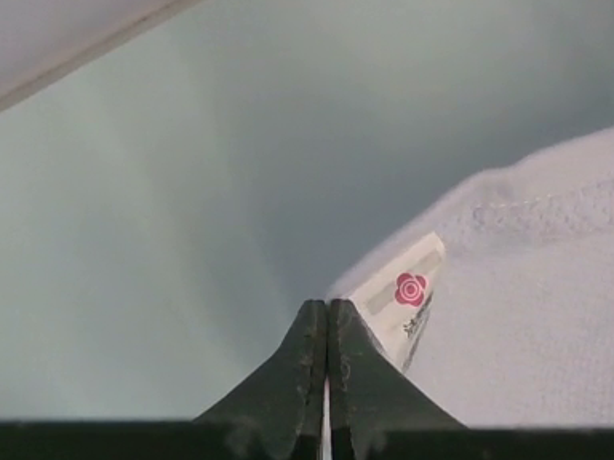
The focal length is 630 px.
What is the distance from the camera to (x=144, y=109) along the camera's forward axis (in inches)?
13.79

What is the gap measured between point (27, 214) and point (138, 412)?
0.126 metres

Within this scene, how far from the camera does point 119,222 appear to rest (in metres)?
0.345

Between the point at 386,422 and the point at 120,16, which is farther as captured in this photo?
the point at 120,16

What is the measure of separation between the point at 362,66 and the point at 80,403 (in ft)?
0.771

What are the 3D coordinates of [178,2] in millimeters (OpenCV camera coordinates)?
(-72, -127, 352)

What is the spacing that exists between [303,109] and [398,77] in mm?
54

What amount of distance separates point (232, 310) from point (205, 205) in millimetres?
58

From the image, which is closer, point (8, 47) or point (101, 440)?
point (101, 440)

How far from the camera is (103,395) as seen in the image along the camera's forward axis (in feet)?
1.098

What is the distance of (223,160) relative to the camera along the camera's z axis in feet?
1.117

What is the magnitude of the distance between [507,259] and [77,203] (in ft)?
0.767

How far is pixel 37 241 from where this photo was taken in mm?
350

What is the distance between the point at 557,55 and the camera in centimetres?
32.5

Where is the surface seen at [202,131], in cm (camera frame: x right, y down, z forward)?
(-5.7, -5.4, 34.4)

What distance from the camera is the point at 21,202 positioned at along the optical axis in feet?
1.161

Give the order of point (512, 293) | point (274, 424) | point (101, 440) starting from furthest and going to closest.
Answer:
point (512, 293), point (274, 424), point (101, 440)

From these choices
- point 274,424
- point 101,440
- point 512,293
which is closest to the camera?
point 101,440

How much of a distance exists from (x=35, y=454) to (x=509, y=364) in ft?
0.997

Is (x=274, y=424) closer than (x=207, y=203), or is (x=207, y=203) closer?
(x=274, y=424)

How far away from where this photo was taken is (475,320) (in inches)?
12.18

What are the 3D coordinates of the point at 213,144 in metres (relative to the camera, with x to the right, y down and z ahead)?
(-0.051, -0.047, 0.342)

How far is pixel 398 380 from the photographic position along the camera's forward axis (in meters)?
0.095
